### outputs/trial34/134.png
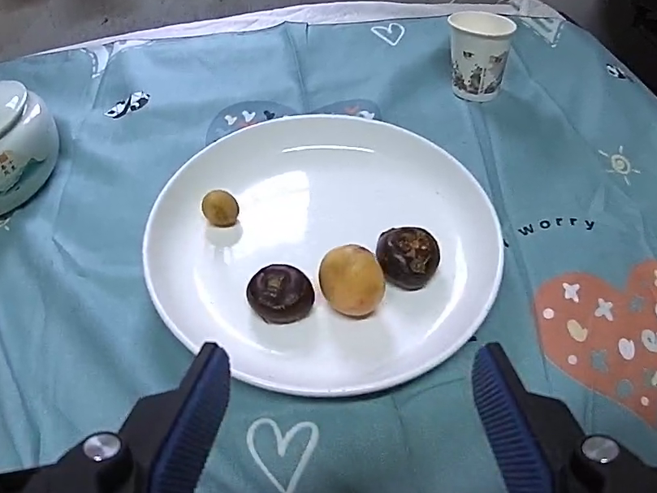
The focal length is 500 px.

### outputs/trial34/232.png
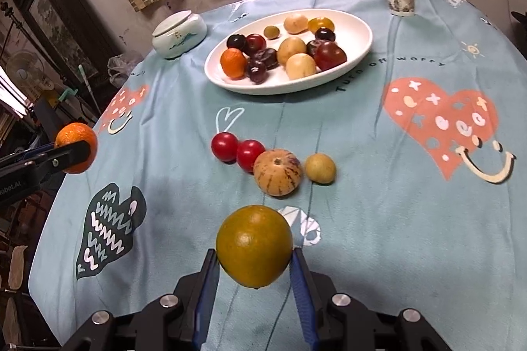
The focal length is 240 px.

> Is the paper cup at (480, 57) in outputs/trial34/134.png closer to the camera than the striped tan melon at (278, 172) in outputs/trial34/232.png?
No
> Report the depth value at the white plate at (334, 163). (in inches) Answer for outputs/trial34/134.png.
16.7 inches
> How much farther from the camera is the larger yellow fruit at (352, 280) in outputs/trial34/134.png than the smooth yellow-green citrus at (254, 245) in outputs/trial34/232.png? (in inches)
8.3 inches
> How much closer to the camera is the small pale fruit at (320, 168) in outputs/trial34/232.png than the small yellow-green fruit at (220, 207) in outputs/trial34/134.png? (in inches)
6.7 inches
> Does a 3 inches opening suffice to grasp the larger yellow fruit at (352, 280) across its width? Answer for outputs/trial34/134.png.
Yes
